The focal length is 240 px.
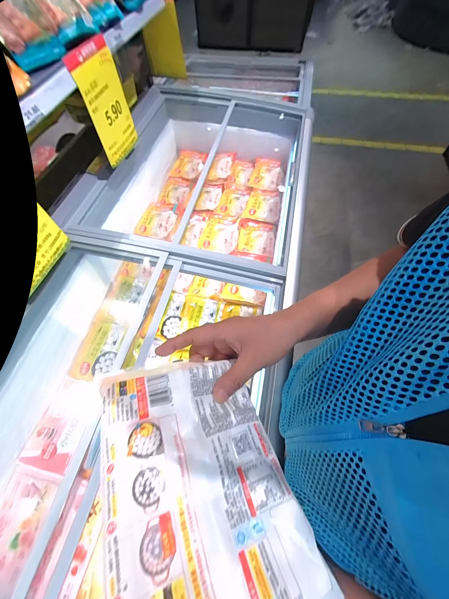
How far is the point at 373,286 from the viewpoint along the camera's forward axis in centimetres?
31.6

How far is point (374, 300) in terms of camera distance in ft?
0.79

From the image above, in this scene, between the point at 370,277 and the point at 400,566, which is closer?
the point at 400,566

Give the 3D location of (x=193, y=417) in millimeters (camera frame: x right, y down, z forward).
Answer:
(-31, 117, 237)

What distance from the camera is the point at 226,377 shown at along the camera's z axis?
26.2 centimetres

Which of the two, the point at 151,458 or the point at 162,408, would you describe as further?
the point at 162,408

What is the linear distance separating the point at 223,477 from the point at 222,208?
3.681 ft

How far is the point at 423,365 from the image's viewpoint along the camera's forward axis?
178mm

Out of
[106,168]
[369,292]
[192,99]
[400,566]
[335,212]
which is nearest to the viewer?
[400,566]

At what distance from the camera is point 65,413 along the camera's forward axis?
2.570 ft

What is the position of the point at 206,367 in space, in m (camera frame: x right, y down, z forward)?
(-0.021, 0.080, 0.278)

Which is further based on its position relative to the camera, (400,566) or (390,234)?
(390,234)

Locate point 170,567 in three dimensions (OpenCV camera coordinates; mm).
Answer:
(-38, 188, 166)

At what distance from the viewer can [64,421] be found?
768 millimetres

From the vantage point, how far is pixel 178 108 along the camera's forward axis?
118.4 centimetres

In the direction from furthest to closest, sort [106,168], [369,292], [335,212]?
[335,212], [106,168], [369,292]

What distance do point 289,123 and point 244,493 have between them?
1442mm

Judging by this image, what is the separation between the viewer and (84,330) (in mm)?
855

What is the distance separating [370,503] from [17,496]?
957 mm

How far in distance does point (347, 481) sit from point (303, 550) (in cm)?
7.8

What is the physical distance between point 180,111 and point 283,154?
58.9cm

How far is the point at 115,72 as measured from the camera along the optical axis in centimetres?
76.1

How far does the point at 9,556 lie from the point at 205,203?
1.38 metres
